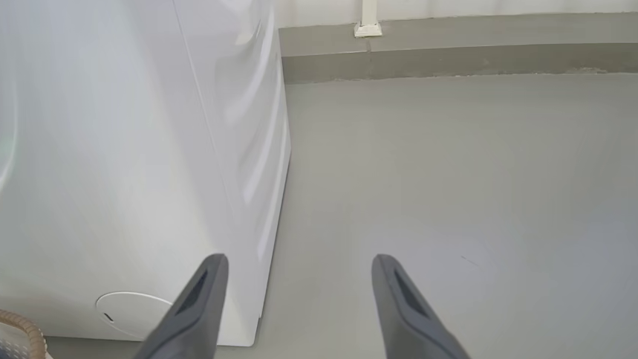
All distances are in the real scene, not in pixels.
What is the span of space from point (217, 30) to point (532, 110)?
2.257 ft

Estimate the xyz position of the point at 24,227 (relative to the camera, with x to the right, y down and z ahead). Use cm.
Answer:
(-23.5, 3.7, 26.6)

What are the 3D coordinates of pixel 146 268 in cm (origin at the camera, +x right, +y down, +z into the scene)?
(-14.8, 7.7, 29.6)

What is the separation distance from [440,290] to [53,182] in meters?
0.421

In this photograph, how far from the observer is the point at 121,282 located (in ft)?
1.023

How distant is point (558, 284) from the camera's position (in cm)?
45.2

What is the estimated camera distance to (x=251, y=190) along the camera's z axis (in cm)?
37.9

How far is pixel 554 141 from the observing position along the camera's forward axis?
676 mm

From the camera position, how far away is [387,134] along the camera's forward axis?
72.0 centimetres

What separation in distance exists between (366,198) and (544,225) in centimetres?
24.9

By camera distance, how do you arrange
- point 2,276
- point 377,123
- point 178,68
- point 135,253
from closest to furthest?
point 178,68, point 135,253, point 2,276, point 377,123

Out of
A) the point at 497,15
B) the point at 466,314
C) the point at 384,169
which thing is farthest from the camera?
the point at 497,15

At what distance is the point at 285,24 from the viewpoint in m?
0.986

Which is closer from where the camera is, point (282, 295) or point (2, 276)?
point (2, 276)

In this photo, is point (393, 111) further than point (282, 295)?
Yes

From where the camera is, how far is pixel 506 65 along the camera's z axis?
876 mm

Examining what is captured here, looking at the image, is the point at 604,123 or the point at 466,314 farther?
the point at 604,123

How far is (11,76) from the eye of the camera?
19.0 cm

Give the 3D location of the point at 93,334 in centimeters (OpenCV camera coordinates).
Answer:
(-26.2, 18.0, 38.7)

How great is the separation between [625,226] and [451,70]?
499 millimetres

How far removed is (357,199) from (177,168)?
397 mm

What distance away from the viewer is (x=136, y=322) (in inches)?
14.22

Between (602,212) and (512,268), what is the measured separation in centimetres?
18.4
